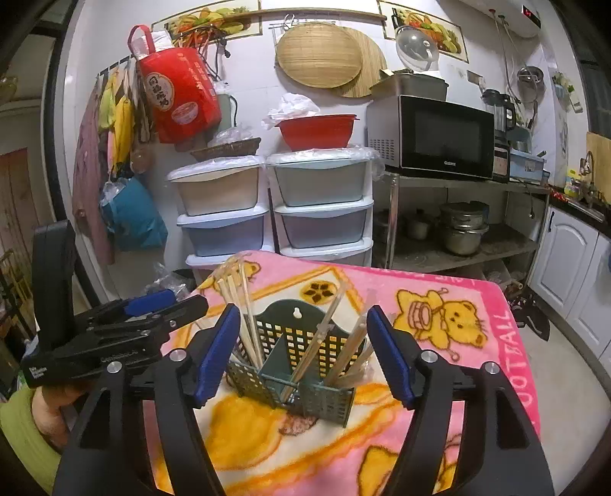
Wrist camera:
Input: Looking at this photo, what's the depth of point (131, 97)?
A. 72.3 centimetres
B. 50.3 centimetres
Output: A
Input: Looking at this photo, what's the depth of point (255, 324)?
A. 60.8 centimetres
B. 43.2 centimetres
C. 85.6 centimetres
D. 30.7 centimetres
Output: D
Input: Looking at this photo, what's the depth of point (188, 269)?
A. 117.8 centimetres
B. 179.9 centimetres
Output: A
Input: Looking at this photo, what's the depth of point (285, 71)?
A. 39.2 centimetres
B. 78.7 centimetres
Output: B
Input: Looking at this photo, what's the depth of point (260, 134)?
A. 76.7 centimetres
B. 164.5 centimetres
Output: A
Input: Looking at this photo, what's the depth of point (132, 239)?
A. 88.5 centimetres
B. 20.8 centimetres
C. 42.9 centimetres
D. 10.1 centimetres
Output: A
